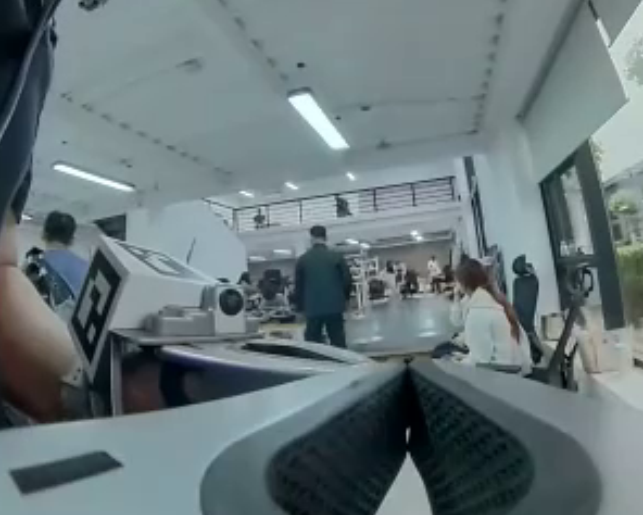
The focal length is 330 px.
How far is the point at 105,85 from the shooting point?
255.1 cm

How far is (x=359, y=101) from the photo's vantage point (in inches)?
120.37

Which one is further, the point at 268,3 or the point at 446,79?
the point at 446,79

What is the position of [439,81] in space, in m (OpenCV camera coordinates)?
(1.073, -1.661, 2.653)

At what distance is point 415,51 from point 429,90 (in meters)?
0.679

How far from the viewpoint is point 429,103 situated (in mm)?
3072

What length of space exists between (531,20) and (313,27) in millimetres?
1510

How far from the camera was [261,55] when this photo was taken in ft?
7.495

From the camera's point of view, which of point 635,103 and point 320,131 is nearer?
point 635,103

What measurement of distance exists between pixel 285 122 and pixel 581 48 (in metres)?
2.938

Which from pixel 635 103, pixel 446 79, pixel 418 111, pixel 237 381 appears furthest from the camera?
pixel 418 111

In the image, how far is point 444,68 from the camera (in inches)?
95.66

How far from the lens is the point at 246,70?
235.5 cm

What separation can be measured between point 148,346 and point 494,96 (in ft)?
11.252

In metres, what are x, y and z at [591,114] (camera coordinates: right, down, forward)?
(1.572, -0.814, 1.376)

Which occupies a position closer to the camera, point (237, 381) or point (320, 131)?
point (237, 381)

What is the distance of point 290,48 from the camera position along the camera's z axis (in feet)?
7.341

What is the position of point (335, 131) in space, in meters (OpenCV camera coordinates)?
(0.105, -1.208, 3.024)

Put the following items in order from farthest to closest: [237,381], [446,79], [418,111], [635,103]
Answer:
[418,111], [446,79], [635,103], [237,381]

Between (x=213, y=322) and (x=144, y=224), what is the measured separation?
17.295ft

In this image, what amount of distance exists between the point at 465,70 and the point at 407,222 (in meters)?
1.959

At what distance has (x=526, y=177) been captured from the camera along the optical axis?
273.6 cm

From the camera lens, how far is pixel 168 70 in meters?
2.433
